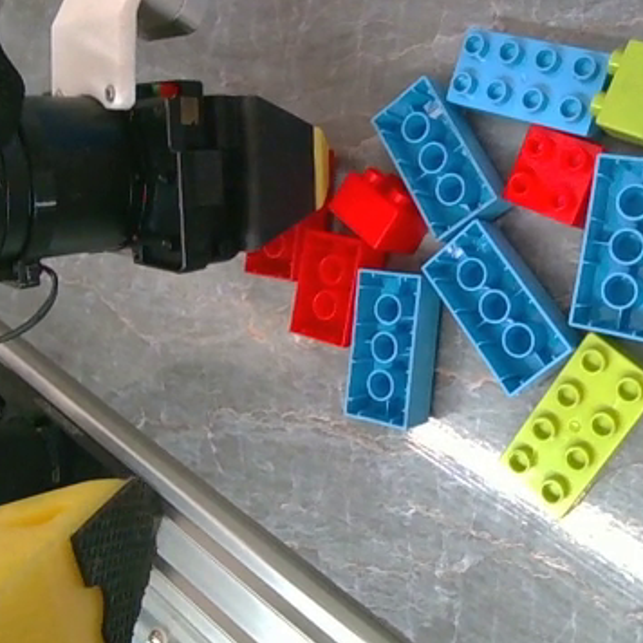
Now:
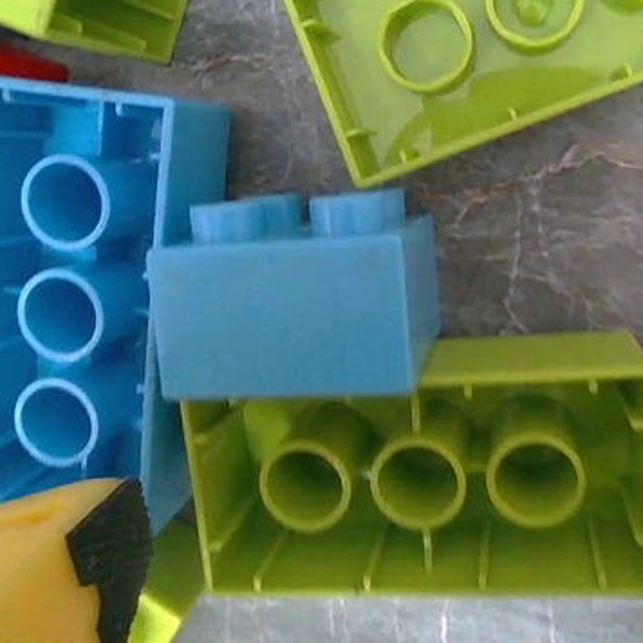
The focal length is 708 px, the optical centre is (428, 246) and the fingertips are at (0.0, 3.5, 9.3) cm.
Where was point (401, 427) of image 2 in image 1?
out of view
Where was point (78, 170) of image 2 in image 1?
[641, 189]
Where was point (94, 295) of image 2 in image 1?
[642, 238]
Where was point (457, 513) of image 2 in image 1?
out of view
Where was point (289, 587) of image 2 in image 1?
out of view
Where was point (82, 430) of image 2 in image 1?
[630, 294]
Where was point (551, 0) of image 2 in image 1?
out of view
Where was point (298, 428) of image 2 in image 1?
out of view
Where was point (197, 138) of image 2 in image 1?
out of view
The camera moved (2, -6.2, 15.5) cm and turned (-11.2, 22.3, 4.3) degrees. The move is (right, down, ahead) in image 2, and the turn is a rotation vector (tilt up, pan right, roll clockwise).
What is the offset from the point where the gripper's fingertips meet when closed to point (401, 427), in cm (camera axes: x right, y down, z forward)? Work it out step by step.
Same point in image 1: out of view, so can't triangulate
Depth: about 10.0 cm
Right of the camera = (x - centre x) * depth / focal length = (401 - 428) * 10.0 / 708 = -0.4 cm
Down from the camera = (y - centre y) * depth / focal length = (427 - 246) * 10.0 / 708 = 2.6 cm
From the fingertips = (right, down, depth) - fingertips = (-0.4, 2.6, 10.0) - (0.0, 3.5, 9.3) = (-0.4, -0.9, 0.7) cm
Between the fingers? maybe
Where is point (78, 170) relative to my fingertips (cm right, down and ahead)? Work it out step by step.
Same point in image 1: (641, 189)
Lens distortion: small
With the camera's turn undone = (641, 189) rotated by (11.2, -22.3, -4.3) degrees = (351, 43)
Disparity in x = 351 - 78 = 273 px
Pixels from centre = 351 - 428 = -77 px
Depth = (focal length * move right - pixels from centre * move ahead) / disparity = (708 * 2 - (-77) * 15.5) / 273 = (1416 - (-1193.5)) / 273 = 2609.5 / 273 = 9.6 cm
Right of the camera = (x - centre x) * depth / focal length = (78 - 428) * 9.6 / 708 = -4.7 cm
Down from the camera = (y - centre y) * depth / focal length = (170 - 246) * 9.6 / 708 = -1.0 cm
From the fingertips = (right, down, depth) - fingertips = (-4.7, -1.0, 9.6) - (0.0, 3.5, 9.3) = (-4.7, -4.5, 0.3) cm
Between the fingers? no
